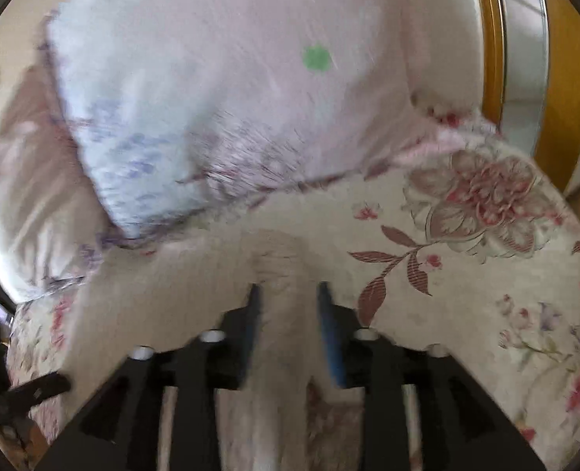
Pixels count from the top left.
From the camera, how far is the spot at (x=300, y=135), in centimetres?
19.6cm from the camera.
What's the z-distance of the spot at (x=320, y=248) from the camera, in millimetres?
Depth: 201mm.
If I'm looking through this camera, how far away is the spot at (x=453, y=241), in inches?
The camera is 6.5in from the spot at (x=453, y=241).
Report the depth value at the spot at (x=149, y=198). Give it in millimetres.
234mm.
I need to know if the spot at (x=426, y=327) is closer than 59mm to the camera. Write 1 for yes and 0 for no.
0
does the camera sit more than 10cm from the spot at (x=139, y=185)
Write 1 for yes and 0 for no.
1
